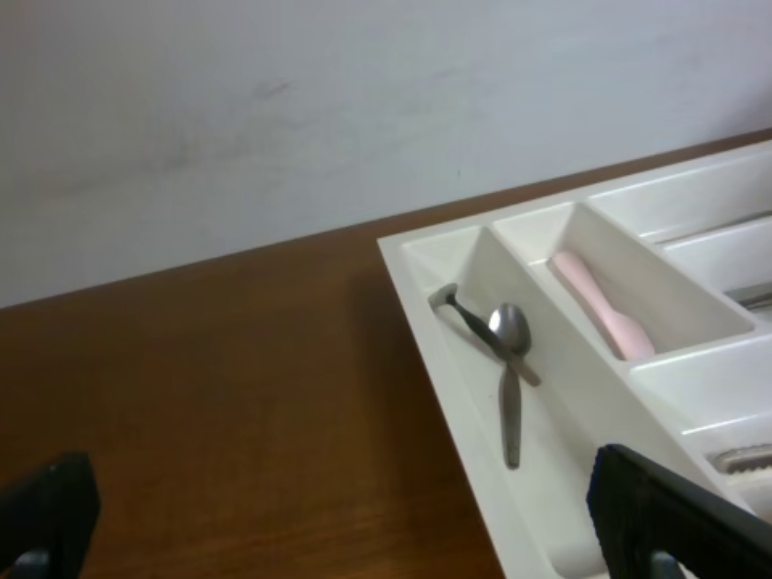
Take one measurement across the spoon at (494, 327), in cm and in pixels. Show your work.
Physical span ≈ 3.3 cm
Edges: (484, 341), (513, 305)
Span in the image = sqrt((513 - 484)^2 + (341 - 305)^2) = 46 px
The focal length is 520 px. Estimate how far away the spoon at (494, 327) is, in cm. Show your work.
Distance = focal length * physical span / span in the image = 520 * 3.3 / 46 = 37.3 cm
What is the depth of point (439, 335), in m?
0.328
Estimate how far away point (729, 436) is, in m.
0.272
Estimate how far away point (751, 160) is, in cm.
43.3
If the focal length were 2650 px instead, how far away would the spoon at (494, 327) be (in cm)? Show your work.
Distance = focal length * physical span / span in the image = 2650 * 3.3 / 46 = 190.1 cm
